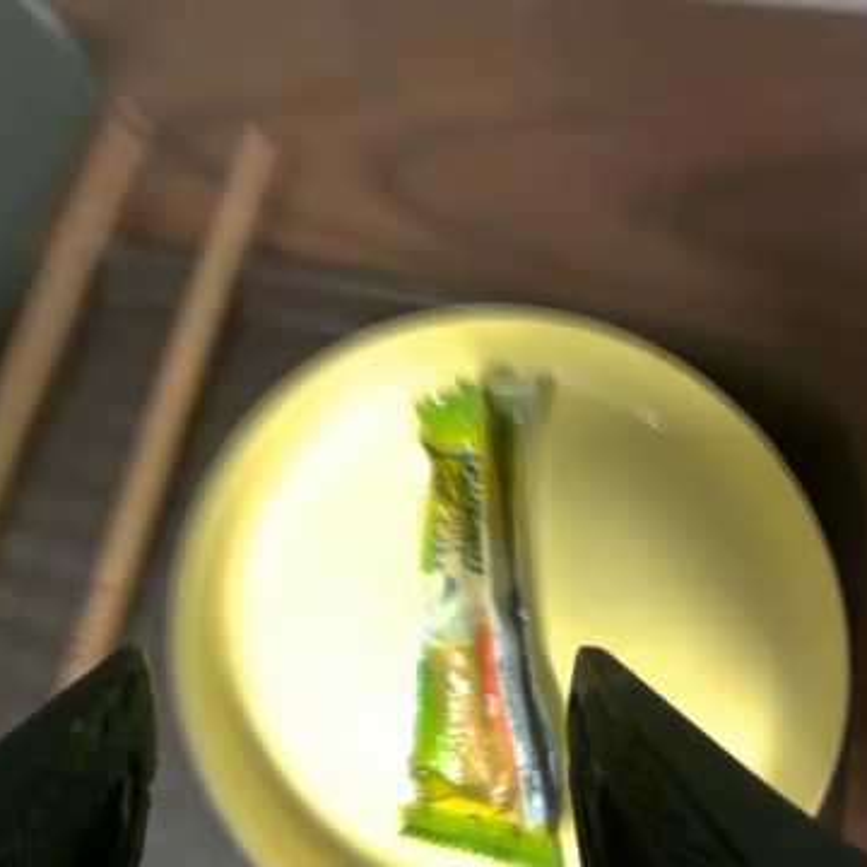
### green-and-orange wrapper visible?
yes

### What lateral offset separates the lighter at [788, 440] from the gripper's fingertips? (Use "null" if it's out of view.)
null

